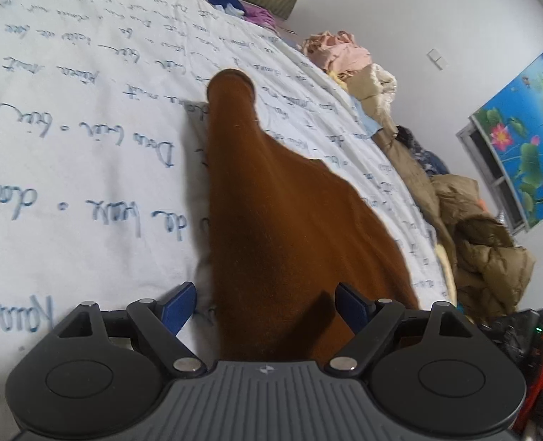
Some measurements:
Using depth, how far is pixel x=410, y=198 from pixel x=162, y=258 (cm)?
roughly 49.1 cm
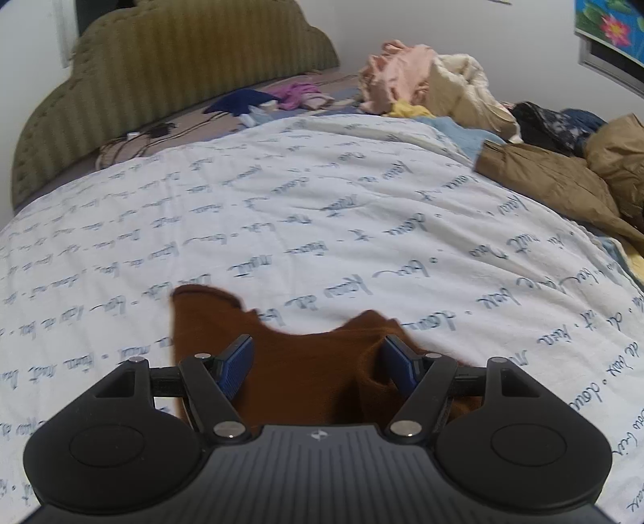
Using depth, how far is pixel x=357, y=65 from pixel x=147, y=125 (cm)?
roughly 157.6 cm
